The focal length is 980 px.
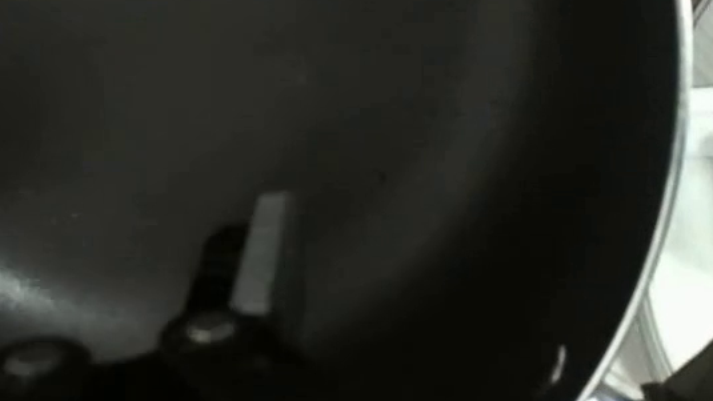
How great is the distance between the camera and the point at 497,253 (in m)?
0.244

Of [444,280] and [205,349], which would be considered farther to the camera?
[444,280]

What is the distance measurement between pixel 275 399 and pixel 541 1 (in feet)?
0.515

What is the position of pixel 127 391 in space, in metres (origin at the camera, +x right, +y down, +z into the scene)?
(-0.026, 0.022, 0.115)

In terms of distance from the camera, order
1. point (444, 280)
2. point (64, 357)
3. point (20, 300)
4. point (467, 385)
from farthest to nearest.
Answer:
point (20, 300) → point (444, 280) → point (467, 385) → point (64, 357)

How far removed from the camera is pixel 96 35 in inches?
10.62

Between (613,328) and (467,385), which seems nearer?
(613,328)

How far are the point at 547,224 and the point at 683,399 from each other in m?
0.052

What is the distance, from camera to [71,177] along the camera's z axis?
285 millimetres

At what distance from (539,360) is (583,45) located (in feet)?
0.233

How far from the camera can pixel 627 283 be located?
18.4cm

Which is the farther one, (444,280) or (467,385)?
(444,280)

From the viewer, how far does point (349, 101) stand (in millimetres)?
266

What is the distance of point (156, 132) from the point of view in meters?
0.279

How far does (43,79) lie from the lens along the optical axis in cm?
27.6

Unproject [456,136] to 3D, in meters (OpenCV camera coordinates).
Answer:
(0.027, -0.017, 0.260)

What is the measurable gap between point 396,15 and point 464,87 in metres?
0.026

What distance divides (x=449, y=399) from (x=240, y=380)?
12.9 cm

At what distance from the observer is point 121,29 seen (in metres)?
0.268

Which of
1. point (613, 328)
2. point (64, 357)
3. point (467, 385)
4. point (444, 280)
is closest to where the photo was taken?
point (64, 357)

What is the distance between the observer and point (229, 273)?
0.139 meters

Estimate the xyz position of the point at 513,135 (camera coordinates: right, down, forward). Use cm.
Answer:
(4.0, -1.7, 24.9)

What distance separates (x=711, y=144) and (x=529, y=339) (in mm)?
84
